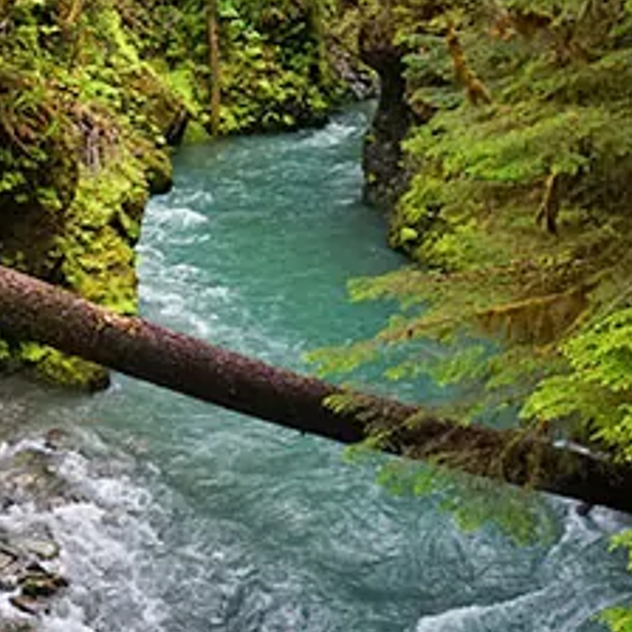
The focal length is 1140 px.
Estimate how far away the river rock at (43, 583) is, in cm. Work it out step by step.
Endpoints: (18, 583), (67, 583)
Physical size ≈ 28.2 cm
Size in pixels = 67 − 18 = 49 px
Distance = focal length × physical size / size in pixels = 1140 × 28.2 / 49 = 656.1 cm
